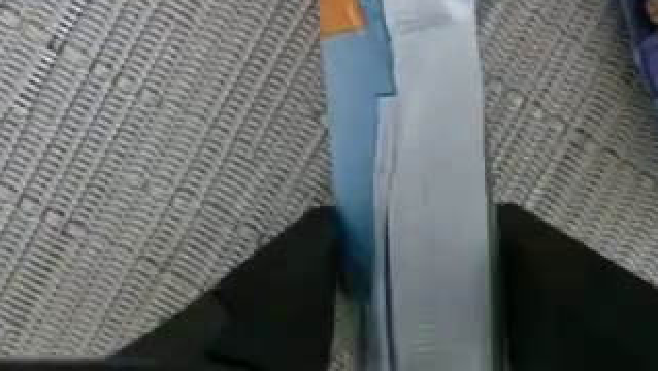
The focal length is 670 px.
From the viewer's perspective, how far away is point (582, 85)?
111mm

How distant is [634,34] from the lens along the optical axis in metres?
0.104

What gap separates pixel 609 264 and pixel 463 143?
0.077 ft

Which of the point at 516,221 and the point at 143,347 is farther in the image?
the point at 516,221

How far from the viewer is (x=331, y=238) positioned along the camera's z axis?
0.312 feet

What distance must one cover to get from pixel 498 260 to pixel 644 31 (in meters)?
0.044

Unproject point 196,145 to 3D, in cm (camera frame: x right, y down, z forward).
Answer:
(-2.1, -0.7, 10.9)

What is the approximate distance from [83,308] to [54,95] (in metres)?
0.035

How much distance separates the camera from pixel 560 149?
0.371 ft

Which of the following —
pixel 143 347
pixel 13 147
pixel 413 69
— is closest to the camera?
pixel 143 347

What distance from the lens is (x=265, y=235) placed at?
0.112m

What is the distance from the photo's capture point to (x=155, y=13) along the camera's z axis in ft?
0.343

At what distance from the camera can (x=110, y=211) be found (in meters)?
0.109

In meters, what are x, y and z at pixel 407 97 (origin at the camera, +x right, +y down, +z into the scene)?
(0.010, -0.012, 0.087)

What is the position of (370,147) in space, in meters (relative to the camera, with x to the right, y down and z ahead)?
(0.006, -0.005, 0.092)

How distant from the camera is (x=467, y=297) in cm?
9.1

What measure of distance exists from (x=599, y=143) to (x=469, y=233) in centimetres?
3.9

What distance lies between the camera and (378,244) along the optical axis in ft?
0.301

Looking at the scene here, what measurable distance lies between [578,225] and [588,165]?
1.1cm

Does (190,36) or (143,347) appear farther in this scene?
(190,36)

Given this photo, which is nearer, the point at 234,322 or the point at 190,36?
the point at 234,322

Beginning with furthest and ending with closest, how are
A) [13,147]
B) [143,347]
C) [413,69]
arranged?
[13,147] > [413,69] > [143,347]

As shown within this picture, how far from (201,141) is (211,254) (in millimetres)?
19
